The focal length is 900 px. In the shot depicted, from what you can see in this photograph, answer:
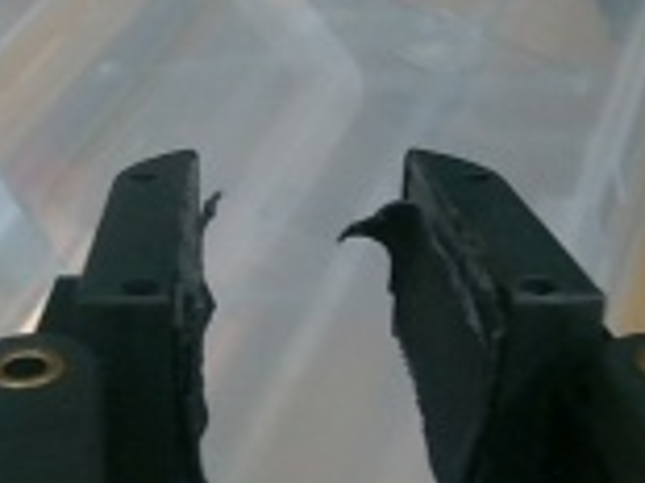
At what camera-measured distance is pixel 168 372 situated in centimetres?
8.1

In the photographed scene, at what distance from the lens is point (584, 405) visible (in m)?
0.083

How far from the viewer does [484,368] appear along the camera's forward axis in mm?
86

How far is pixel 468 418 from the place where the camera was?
8.9 cm

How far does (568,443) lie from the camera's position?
0.284ft

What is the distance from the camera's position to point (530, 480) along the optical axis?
0.290 ft

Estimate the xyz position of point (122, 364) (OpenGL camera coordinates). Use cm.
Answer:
(-1.8, -1.1, -8.1)

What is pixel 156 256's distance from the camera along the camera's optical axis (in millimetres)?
87

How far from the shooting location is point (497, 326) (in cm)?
8.4

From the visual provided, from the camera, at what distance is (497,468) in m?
0.088
